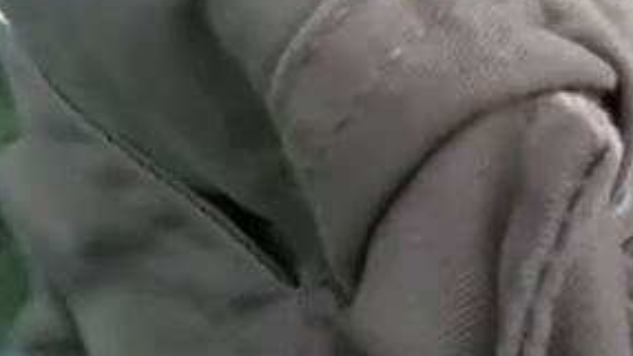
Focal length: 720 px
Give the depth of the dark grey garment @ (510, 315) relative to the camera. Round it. 7 cm
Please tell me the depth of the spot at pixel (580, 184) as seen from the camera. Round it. 7 cm
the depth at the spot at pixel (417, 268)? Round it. 8 cm
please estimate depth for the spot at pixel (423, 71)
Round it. 8 cm
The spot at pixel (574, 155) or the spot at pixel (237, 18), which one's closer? the spot at pixel (574, 155)
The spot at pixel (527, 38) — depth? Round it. 8 cm
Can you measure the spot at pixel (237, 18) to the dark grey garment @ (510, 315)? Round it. 5 cm
